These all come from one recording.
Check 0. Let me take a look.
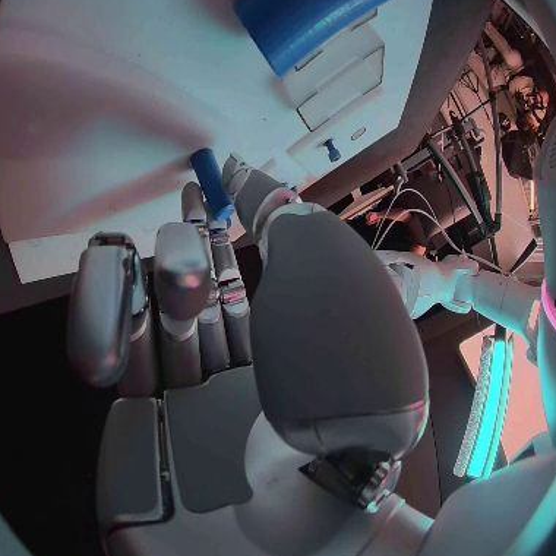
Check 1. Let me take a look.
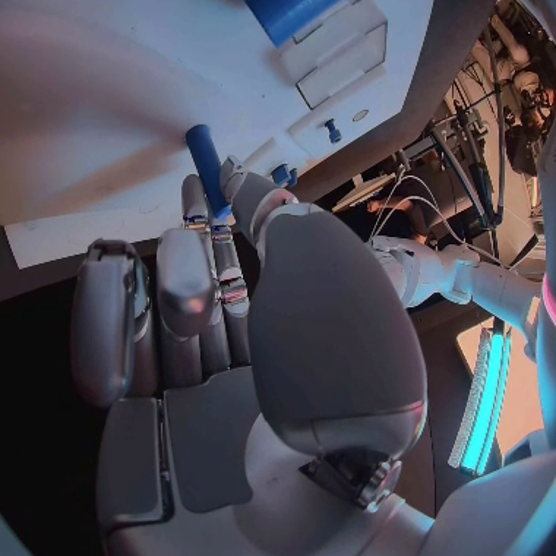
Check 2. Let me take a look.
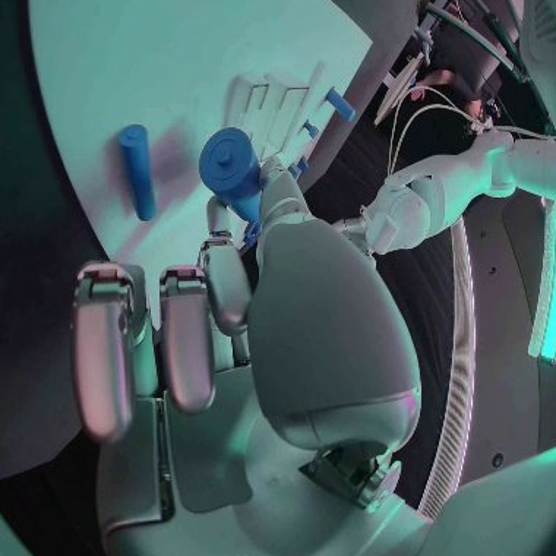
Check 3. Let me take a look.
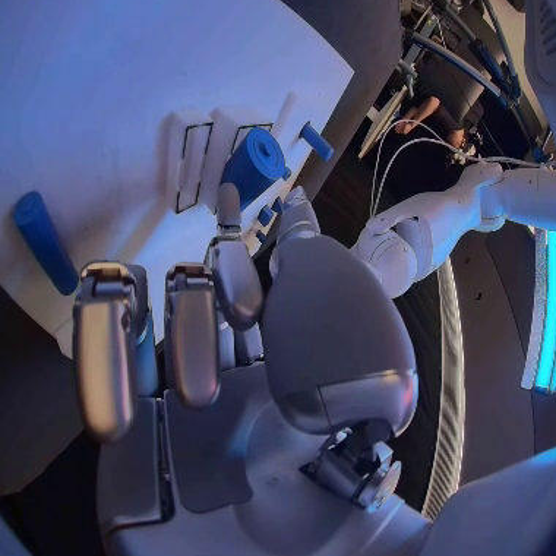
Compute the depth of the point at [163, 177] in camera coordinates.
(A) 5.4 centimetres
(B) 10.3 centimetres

B

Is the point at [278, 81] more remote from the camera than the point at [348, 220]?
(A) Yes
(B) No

B

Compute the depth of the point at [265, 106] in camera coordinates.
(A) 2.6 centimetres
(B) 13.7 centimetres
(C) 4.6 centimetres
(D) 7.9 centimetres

B

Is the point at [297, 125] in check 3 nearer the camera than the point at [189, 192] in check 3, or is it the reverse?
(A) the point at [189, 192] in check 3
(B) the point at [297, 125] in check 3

A

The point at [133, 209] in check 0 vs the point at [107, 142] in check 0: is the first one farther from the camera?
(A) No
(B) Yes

B

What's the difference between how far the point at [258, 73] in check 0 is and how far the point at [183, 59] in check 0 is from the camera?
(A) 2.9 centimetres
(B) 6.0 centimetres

A

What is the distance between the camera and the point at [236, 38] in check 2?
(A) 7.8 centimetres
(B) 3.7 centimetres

A

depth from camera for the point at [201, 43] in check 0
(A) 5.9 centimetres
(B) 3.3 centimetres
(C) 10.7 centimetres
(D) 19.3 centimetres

A

